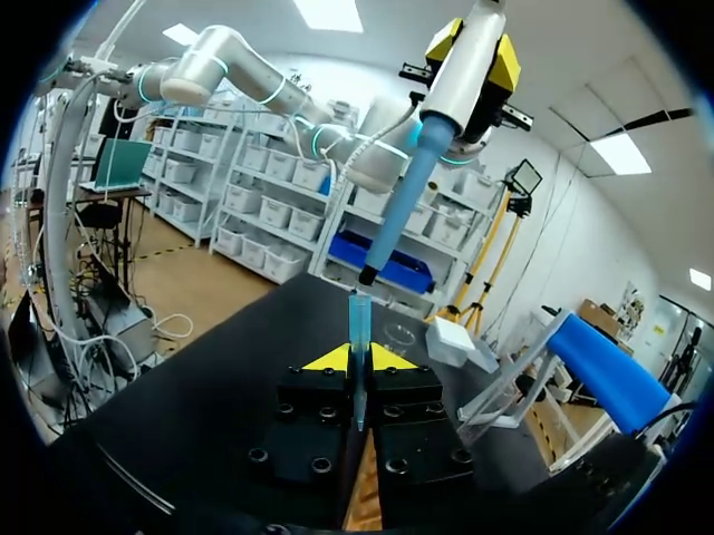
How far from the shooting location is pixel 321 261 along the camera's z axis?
1948 mm

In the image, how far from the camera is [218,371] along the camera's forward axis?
0.266 metres

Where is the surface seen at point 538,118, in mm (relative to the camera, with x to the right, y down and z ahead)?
(1801, -1446, 1554)

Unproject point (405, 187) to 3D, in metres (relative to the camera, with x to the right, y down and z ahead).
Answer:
(0.020, -0.032, 0.100)

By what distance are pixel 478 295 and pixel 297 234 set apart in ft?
6.292

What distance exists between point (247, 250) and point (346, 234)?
37.77 inches

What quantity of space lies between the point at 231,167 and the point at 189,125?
1.652m

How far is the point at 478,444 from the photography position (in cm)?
27.8

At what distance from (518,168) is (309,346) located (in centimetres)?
172.2

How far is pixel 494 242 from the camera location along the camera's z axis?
214.7cm

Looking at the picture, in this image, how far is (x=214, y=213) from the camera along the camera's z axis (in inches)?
89.74

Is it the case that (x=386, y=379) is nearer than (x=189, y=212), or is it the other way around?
(x=386, y=379)

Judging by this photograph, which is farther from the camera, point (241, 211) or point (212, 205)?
point (212, 205)

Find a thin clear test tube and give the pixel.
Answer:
(357, 357)

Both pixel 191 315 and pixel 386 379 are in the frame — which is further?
pixel 191 315

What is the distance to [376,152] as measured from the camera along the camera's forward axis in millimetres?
340

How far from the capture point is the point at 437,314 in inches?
68.52

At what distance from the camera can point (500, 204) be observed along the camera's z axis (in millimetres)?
1583
